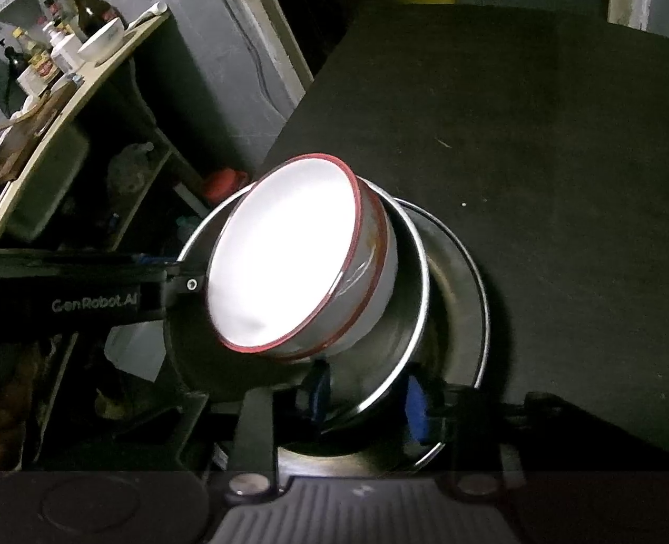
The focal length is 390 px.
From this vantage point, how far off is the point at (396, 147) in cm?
27.0
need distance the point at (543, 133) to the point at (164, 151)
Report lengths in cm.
110.1
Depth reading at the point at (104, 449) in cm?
6.0
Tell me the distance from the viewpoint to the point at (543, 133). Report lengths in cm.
23.5
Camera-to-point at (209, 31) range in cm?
77.0
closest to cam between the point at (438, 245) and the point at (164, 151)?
point at (438, 245)
